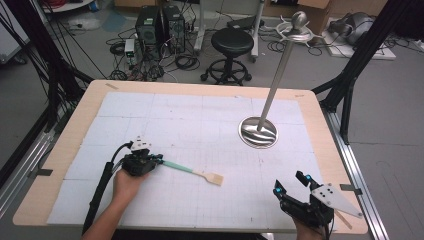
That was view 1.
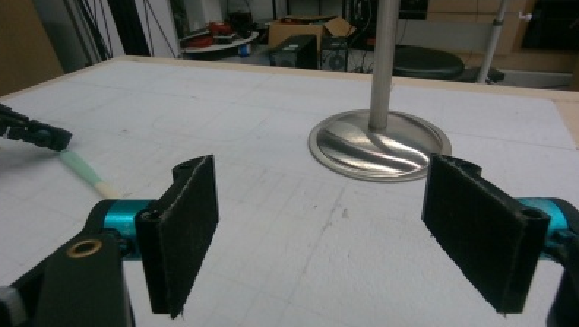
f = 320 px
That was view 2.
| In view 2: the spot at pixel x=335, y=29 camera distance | 259.3 centimeters. |
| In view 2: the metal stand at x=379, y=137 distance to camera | 31.8 centimeters. |
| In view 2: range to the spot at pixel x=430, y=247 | 21.9 centimeters. |
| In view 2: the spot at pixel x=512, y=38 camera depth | 206.5 centimeters. |
